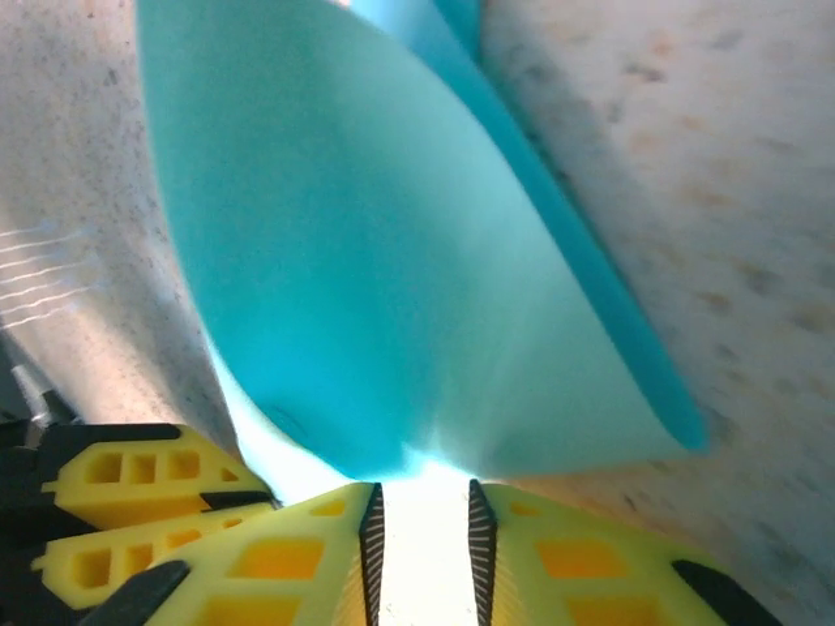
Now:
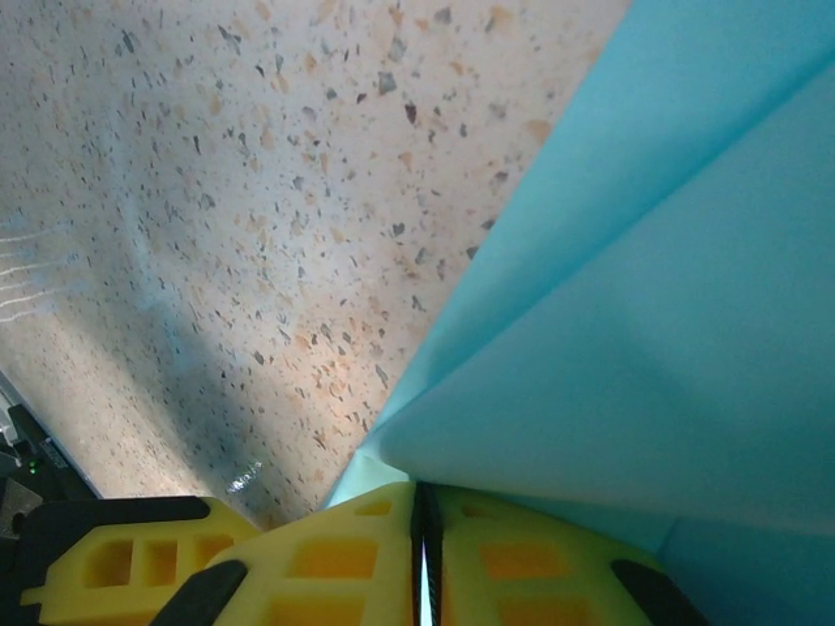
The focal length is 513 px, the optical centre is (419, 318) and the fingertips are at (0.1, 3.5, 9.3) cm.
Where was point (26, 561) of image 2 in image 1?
[44, 464]
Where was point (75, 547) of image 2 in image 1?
[78, 455]
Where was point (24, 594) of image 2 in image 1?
[43, 485]
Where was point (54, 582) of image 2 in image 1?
[64, 478]
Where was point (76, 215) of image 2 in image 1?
[86, 212]
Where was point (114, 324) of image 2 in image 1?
[120, 302]
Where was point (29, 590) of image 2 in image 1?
[46, 483]
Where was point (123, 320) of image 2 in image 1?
[126, 297]
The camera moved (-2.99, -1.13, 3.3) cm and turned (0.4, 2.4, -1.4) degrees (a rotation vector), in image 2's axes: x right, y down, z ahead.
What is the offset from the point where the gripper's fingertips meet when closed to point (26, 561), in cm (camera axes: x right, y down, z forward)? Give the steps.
Match in image 1: (44, 464)
Lens distortion: small
Without the rotation = (44, 464) rotated by (-0.4, -2.4, 1.4) degrees = (5, 463)
Disparity in y = 463 − 561 = -98 px
Pixels from centre = 463 − 318 = 145 px
Depth = (focal length × move down − pixels from centre × move ahead) ÷ disparity = (513 × (-1.13) − 145 × 3.3) ÷ (-98) = (-579.69 − 478.5) ÷ (-98) = -1058.19 ÷ (-98) = 10.8 cm
Right of the camera ≈ -8.4 cm
Down from the camera ≈ 5.2 cm
Offset = (right, down, depth) − fingertips = (-8.4, 5.2, 10.8) − (0.1, 3.5, 9.3) = (-8.5, 1.7, 1.5) cm
Between the fingers? no
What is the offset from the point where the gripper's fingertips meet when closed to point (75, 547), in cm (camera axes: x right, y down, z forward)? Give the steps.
Match in image 1: (78, 455)
Lens distortion: small
Without the rotation = (78, 455) rotated by (-0.4, -2.4, 1.4) degrees = (42, 454)
Disparity in y = 454 − 547 = -93 px
Pixels from centre = 454 − 318 = 136 px
Depth = (focal length × move down − pixels from centre × move ahead) ÷ disparity = (513 × (-1.13) − 136 × 3.3) ÷ (-93) = (-579.69 − 448.8) ÷ (-93) = -1028.49 ÷ (-93) = 11.1 cm
Right of the camera ≈ -7.6 cm
Down from the camera ≈ 5.0 cm
Offset = (right, down, depth) − fingertips = (-7.6, 5.0, 11.1) − (0.1, 3.5, 9.3) = (-7.7, 1.5, 1.8) cm
Between the fingers? no
